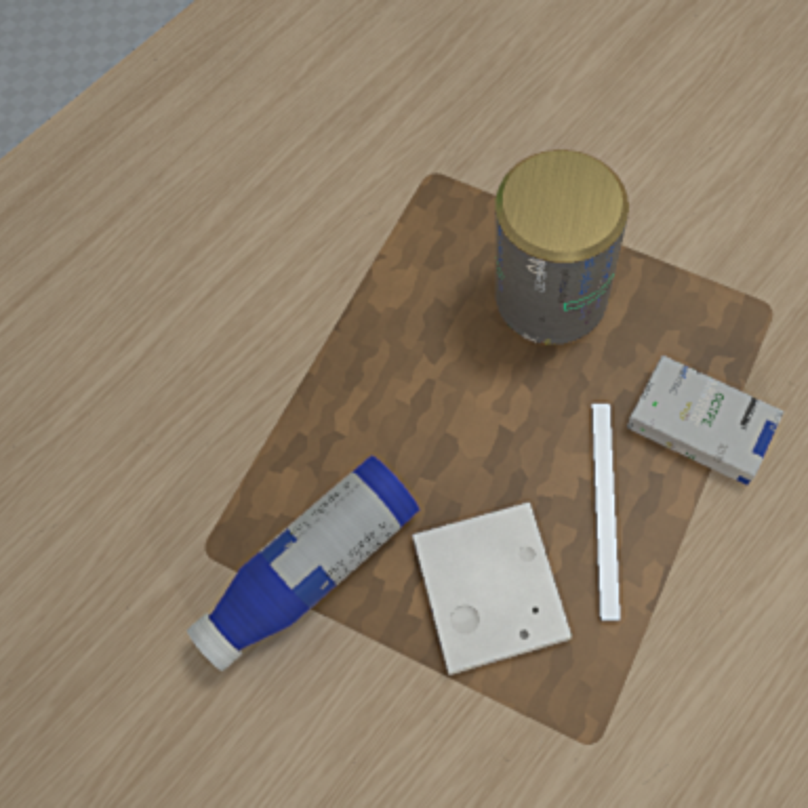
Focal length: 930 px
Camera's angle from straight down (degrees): 23
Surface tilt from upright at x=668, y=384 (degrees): 90
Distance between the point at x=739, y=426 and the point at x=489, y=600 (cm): 18
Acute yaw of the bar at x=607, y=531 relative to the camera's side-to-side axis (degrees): 88
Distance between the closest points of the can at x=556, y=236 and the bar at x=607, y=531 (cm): 5
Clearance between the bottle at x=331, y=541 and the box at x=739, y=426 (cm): 14
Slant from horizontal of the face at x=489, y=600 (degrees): 1
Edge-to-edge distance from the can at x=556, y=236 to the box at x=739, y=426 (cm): 5
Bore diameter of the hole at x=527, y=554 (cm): 1
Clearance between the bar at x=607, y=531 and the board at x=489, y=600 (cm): 2
